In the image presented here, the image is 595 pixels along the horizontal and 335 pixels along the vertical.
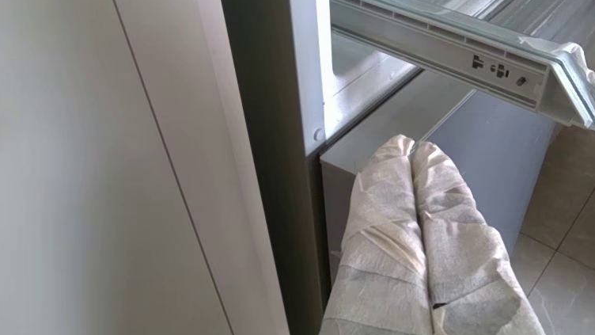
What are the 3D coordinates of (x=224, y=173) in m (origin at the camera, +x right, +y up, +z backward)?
(-0.053, -0.004, -0.394)

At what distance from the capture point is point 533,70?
12.68 inches

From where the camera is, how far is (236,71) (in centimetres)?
39.6

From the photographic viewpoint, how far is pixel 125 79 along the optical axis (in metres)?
0.30

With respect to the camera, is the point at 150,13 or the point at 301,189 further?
the point at 301,189

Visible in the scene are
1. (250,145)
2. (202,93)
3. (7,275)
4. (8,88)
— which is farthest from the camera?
(250,145)

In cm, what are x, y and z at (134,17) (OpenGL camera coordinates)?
(-8.4, 7.8, -28.4)

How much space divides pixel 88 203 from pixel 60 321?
3.24 inches

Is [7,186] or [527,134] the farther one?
[527,134]

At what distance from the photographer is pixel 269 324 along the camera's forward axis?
1.824 ft

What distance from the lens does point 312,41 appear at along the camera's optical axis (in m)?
0.38

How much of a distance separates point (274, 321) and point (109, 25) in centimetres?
38.2

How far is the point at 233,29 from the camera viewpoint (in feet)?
1.21

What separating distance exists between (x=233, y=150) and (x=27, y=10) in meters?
0.17

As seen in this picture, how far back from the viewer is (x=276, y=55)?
0.37m

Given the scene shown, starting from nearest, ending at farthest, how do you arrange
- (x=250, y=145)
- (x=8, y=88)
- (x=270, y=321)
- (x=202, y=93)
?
(x=8, y=88), (x=202, y=93), (x=250, y=145), (x=270, y=321)

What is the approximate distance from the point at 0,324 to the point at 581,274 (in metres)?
1.27

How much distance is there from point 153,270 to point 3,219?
121mm

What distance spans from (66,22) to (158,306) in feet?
0.73

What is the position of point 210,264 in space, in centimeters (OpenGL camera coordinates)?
(-6.9, -7.9, -42.8)

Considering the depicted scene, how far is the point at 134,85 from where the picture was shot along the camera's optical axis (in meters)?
0.30

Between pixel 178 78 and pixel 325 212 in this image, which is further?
pixel 325 212

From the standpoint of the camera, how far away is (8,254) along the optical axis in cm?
29.0
